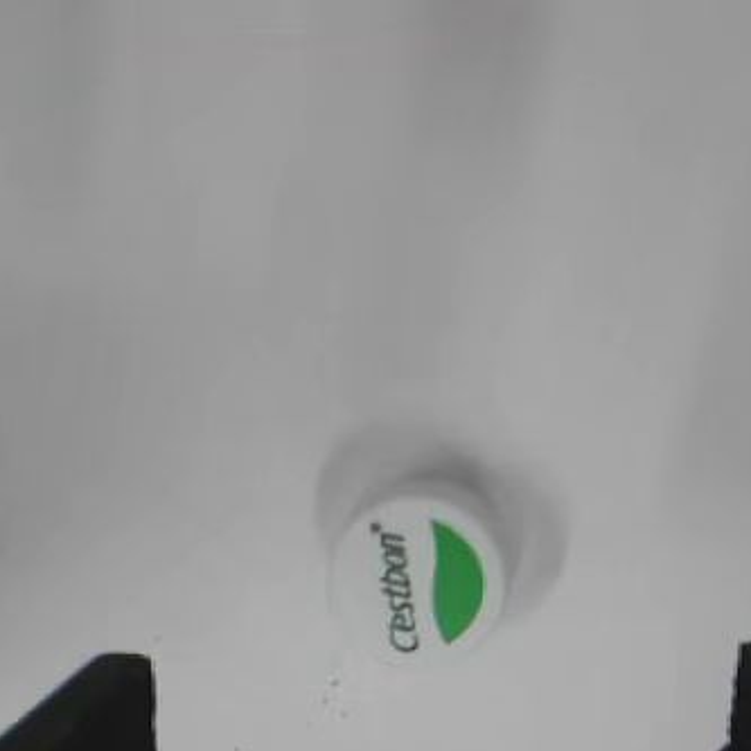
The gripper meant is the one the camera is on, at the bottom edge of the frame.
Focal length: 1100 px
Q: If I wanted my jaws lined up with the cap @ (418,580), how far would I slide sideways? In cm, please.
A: left by 0.3
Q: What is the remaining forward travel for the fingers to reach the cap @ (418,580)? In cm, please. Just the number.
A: 7.0
